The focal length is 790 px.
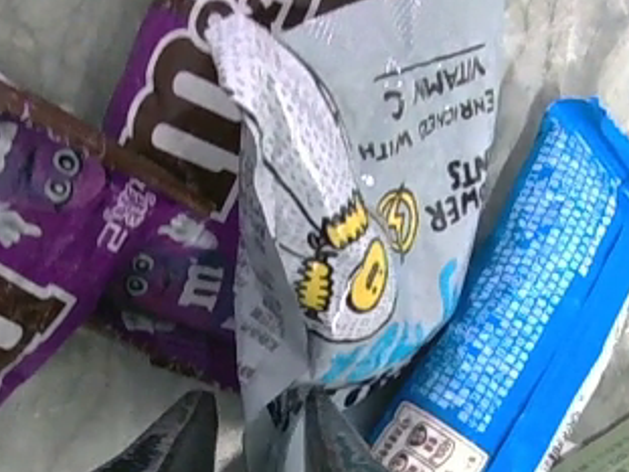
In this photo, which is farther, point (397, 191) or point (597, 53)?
point (597, 53)

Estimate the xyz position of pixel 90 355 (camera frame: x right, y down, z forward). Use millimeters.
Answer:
(-46, 24, 158)

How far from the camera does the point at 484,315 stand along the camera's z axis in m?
0.167

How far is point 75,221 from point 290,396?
4.6 centimetres

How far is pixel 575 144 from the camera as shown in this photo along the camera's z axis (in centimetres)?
17.7

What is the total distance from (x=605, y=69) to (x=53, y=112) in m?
0.144

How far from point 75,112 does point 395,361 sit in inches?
3.04

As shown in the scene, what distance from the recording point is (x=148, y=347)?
148mm

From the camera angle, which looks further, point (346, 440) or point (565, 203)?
point (565, 203)

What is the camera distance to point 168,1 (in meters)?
0.141

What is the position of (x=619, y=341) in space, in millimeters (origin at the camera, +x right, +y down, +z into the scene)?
(86, 30, 223)

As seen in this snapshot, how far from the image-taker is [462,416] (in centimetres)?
16.2

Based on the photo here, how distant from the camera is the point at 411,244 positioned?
0.493 ft

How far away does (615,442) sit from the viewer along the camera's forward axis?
0.216 m

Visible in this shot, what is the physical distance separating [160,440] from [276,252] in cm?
3.3

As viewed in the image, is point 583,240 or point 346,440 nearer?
point 346,440

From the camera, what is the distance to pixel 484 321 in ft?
0.546

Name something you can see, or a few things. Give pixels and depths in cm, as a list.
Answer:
- grey-blue packet (340,215): 12.1 cm
- blue-white bar (534,315): 16.8 cm
